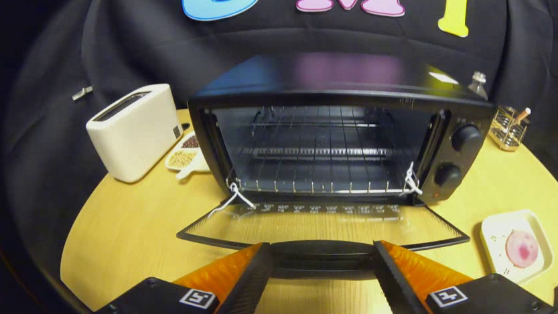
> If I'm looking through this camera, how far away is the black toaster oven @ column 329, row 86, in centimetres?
19.4
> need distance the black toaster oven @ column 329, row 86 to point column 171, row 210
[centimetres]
33.3
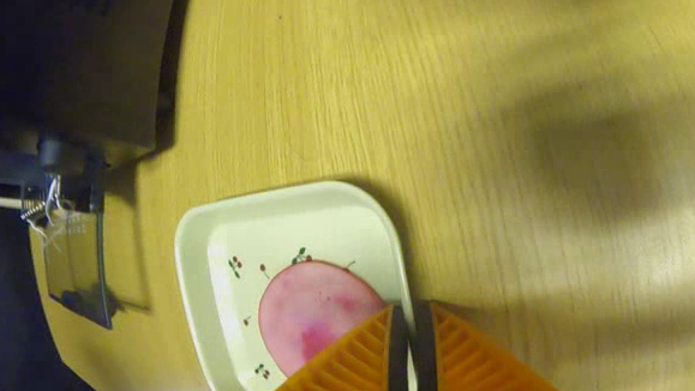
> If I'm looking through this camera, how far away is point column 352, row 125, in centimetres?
16.7
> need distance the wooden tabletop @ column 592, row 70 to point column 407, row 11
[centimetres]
8.4
